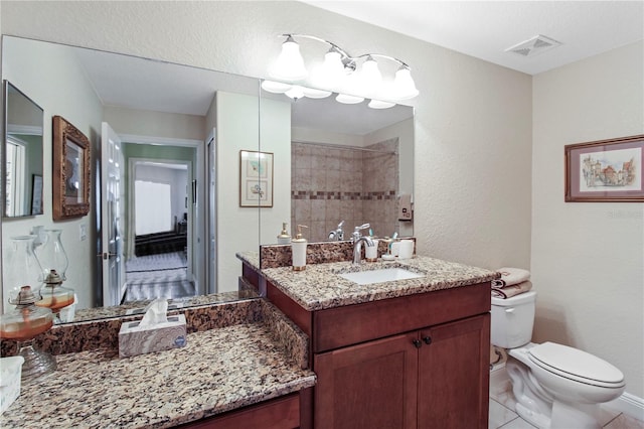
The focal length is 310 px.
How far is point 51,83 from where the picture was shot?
115 cm

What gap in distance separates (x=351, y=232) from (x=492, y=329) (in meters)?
1.16

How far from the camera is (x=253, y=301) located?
4.65 feet

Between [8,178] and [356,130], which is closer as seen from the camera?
[8,178]

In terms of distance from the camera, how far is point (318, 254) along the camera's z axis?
5.42 feet

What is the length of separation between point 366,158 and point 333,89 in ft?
1.41

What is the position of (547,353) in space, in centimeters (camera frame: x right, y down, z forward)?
(133, 82, 183)

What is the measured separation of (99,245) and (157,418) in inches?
30.9

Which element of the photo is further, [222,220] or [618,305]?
[618,305]

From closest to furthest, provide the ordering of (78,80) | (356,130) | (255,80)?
(78,80)
(255,80)
(356,130)

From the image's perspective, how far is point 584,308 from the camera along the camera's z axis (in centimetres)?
224

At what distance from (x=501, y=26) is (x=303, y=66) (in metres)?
1.23

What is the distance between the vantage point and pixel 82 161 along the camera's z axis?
1.20 meters

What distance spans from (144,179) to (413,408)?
1.44m

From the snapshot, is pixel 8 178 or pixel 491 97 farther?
pixel 491 97

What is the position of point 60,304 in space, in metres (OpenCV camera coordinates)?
(-0.96, 0.33, 1.15)

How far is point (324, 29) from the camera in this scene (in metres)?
1.67

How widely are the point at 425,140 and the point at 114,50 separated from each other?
66.5 inches

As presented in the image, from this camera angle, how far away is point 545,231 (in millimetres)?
2441

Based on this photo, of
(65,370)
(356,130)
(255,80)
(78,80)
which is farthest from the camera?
(356,130)

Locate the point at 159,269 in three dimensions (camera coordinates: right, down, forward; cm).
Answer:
(-71, 24, 136)

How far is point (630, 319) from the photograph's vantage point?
2.03m

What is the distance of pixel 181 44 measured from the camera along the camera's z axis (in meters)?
1.36
